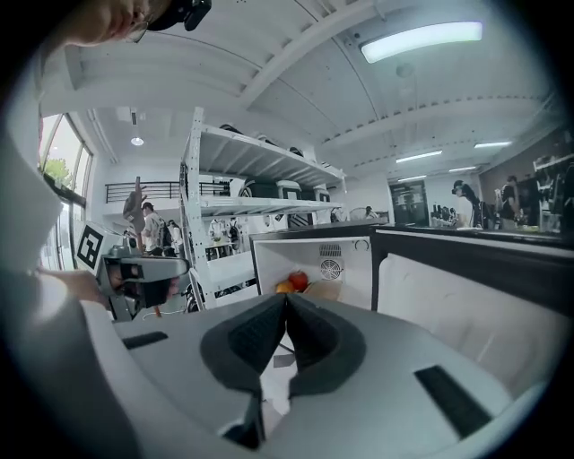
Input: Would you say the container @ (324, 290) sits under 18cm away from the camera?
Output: Nope
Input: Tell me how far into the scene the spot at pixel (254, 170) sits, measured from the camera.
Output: 133.5cm
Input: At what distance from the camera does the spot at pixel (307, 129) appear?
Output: 212.9cm
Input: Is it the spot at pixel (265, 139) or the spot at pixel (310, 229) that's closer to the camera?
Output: The spot at pixel (310, 229)
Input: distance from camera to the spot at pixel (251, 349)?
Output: 6.0cm
